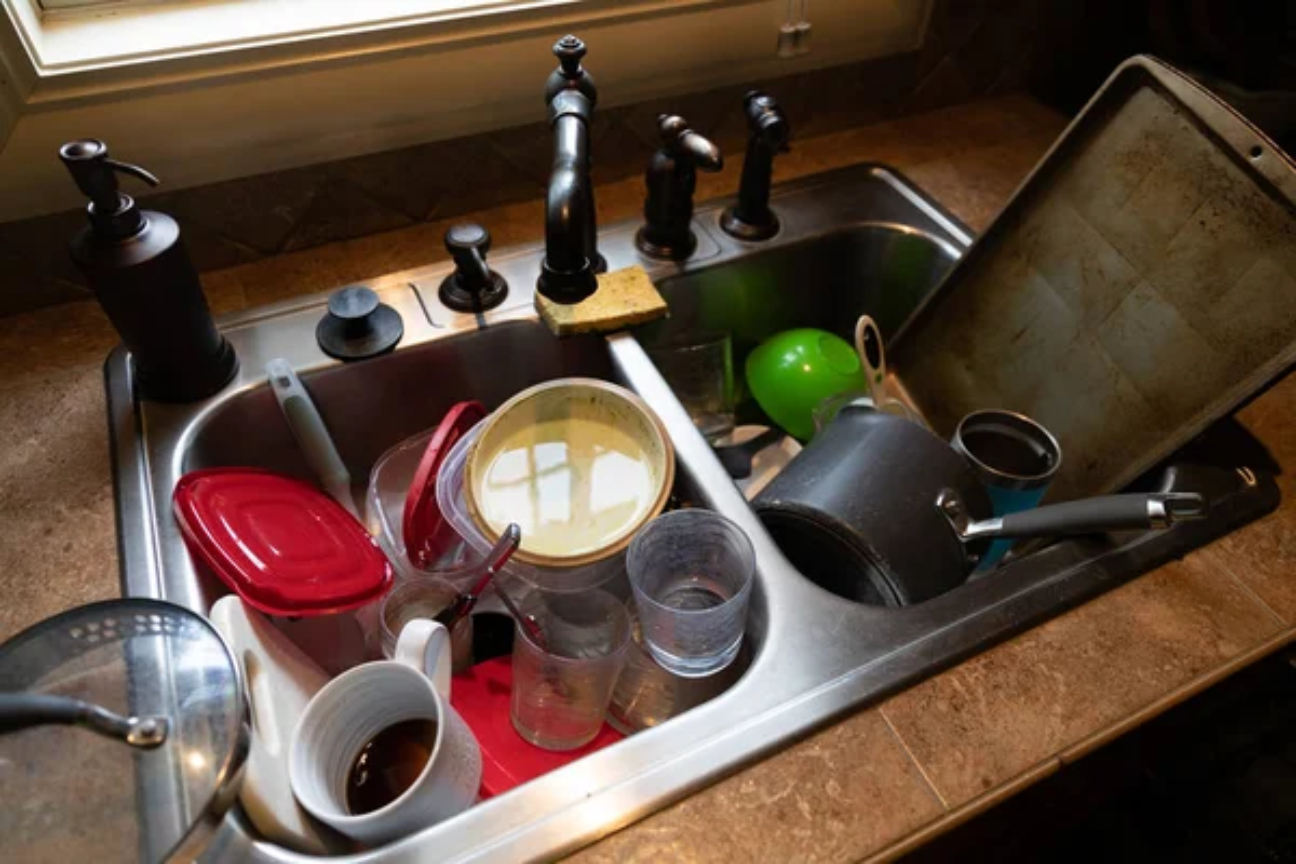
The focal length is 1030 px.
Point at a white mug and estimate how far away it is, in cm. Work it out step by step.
Pixel: (370, 718)
Edge pixels: (338, 828), (446, 631)
Span in the image = sqrt((446 - 338)^2 + (828 - 631)^2) = 225 px
Actual span ≈ 12.0 cm
Distance = focal length * actual span / span in the image = 1030 * 12.0 / 225 = 54.9 cm
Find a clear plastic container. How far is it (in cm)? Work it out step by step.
Pixel: (461, 521)
Edge pixels: (370, 478), (597, 586)
Span in the image = sqrt((597 - 370)^2 + (586 - 478)^2) = 251 px
Actual span ≈ 17.0 cm
Distance = focal length * actual span / span in the image = 1030 * 17.0 / 251 = 69.8 cm
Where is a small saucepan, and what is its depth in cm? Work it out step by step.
Pixel: (912, 510)
Edge pixels: (752, 502), (1202, 515)
Span in the image = sqrt((1202 - 752)^2 + (515 - 502)^2) = 450 px
Actual span ≈ 29.2 cm
Distance = focal length * actual span / span in the image = 1030 * 29.2 / 450 = 66.8 cm
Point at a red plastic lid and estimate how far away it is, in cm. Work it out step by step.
Pixel: (279, 543)
Edge pixels: (176, 493), (385, 590)
Span in the image = sqrt((385 - 176)^2 + (590 - 493)^2) = 230 px
Actual span ≈ 14.2 cm
Distance = focal length * actual span / span in the image = 1030 * 14.2 / 230 = 63.6 cm
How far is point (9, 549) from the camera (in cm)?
63.0
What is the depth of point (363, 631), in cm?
68.0
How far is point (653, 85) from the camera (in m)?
0.89
